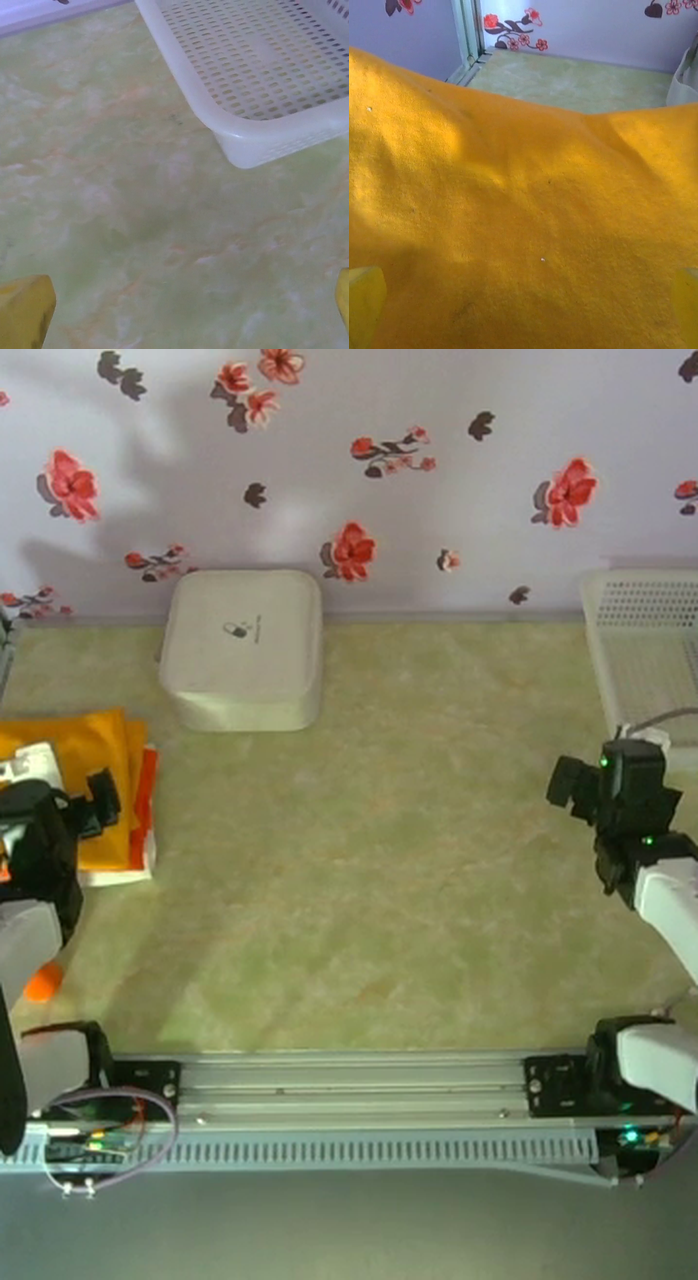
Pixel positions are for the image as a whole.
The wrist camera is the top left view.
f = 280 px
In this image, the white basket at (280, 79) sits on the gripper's right.
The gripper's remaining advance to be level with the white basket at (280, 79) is 24.0 centimeters.
